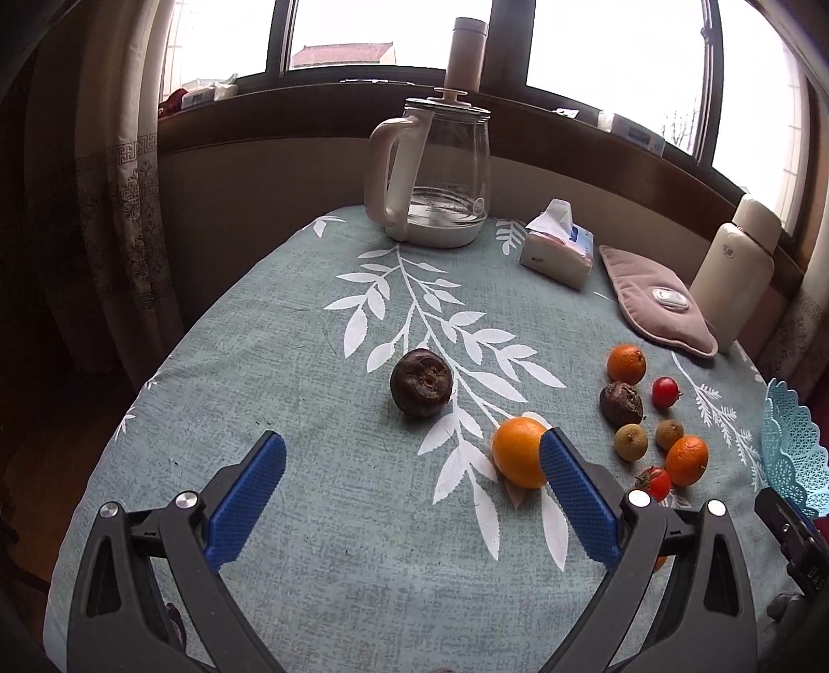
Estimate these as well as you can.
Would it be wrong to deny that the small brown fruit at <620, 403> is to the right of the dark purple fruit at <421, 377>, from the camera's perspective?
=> Yes
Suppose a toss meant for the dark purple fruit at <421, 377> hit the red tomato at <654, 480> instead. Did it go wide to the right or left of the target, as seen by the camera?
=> Right
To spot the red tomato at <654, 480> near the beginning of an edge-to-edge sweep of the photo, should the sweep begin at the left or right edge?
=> Right
